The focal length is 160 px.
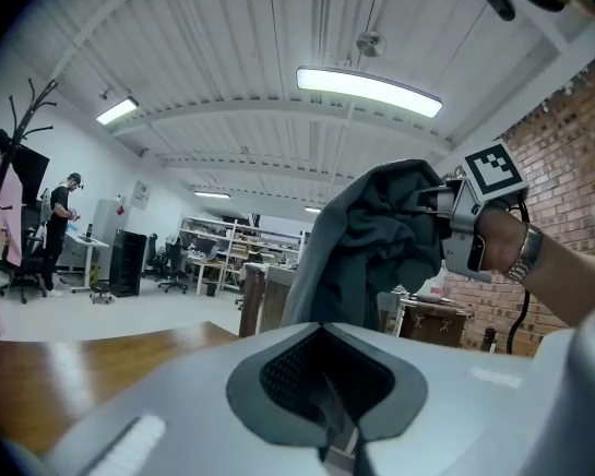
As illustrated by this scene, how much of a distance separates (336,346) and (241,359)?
0.052m

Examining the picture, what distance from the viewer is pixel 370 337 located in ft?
0.254

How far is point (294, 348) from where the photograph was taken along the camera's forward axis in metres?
0.077

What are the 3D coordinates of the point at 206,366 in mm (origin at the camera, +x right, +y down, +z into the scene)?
(-39, 53, 56)

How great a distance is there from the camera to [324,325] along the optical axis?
9.5cm

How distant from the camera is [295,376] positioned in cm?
7.5

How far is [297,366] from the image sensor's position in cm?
7.7

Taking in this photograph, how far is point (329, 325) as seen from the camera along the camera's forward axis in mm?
94

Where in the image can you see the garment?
(366,244)

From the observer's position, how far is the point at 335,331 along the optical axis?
88 mm

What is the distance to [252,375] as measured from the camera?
2.09 inches

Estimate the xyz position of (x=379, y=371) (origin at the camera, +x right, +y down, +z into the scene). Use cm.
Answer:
(3.3, 5.8, 5.4)
